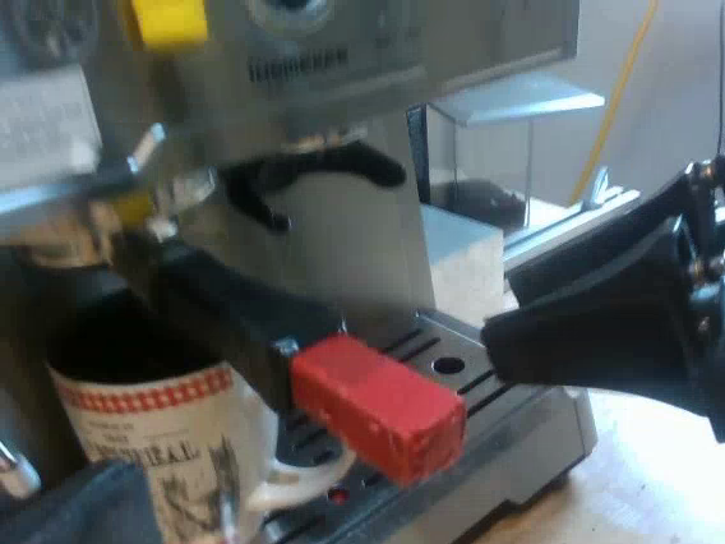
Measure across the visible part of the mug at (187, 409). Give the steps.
Actual size ≈ 11.0 cm
Edge pixels: (108, 298), (263, 514)
Apparent size = √((263 − 108)² + (514 − 298)²) = 266 px
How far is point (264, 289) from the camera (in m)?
0.231
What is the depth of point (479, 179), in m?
0.739
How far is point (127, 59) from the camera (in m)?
0.211
